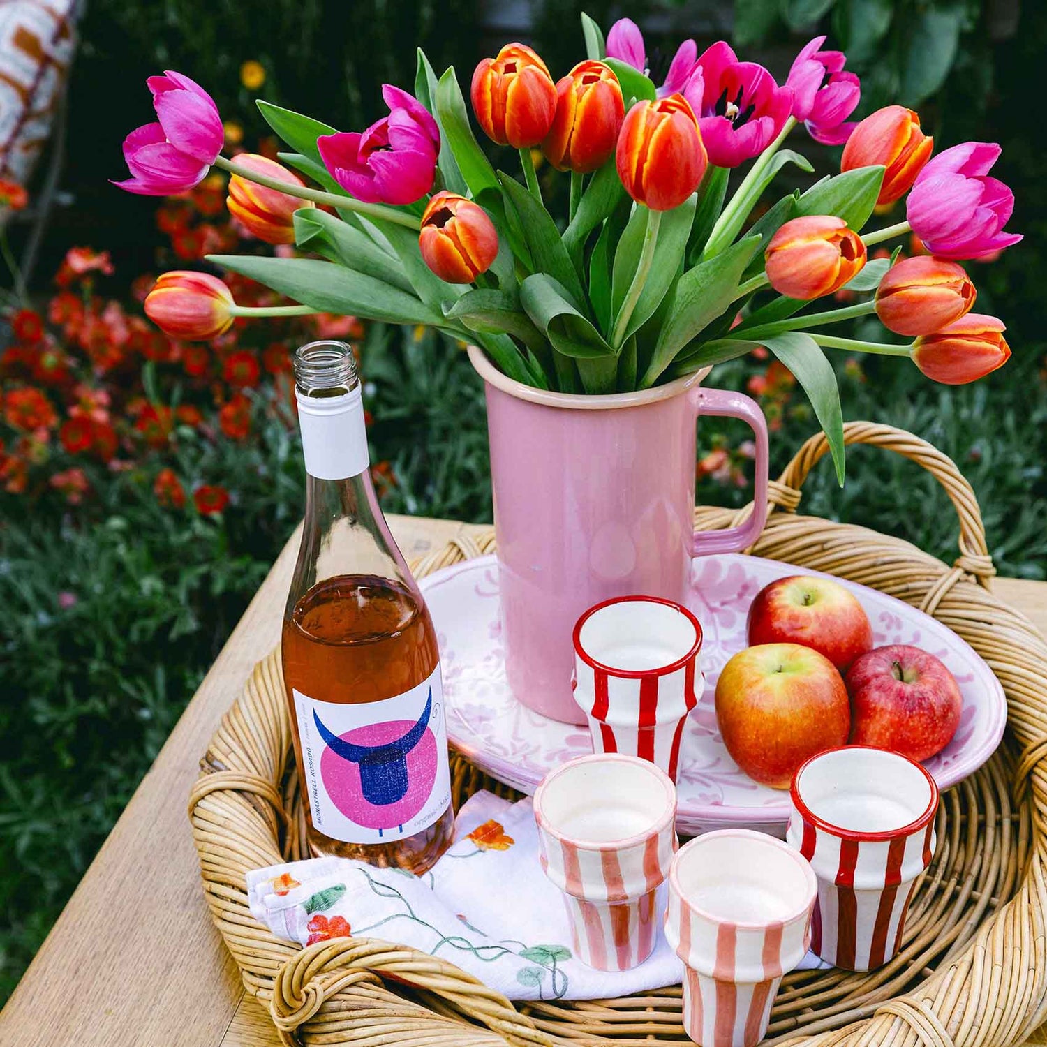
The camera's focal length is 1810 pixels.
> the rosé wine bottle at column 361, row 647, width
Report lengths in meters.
The rosé wine bottle at column 361, row 647 is roughly 0.078 metres across.
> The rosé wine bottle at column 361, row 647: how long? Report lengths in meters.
The span of the rosé wine bottle at column 361, row 647 along its longest direction is 0.278 metres.
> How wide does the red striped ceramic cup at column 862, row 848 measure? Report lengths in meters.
In reality, the red striped ceramic cup at column 862, row 848 is 0.072 metres wide.
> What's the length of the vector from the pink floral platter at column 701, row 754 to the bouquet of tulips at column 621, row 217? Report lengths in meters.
The Euclidean distance from the pink floral platter at column 701, row 754 to the bouquet of tulips at column 621, row 217 measures 0.312 metres.
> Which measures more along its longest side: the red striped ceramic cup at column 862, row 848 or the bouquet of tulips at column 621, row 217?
Between the bouquet of tulips at column 621, row 217 and the red striped ceramic cup at column 862, row 848, the bigger item is the bouquet of tulips.
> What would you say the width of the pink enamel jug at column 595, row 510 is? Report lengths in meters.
The span of the pink enamel jug at column 595, row 510 from edge to edge is 0.141 metres.
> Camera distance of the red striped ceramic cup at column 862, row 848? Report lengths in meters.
Seen from the camera, the red striped ceramic cup at column 862, row 848 lies at a depth of 0.852 metres.
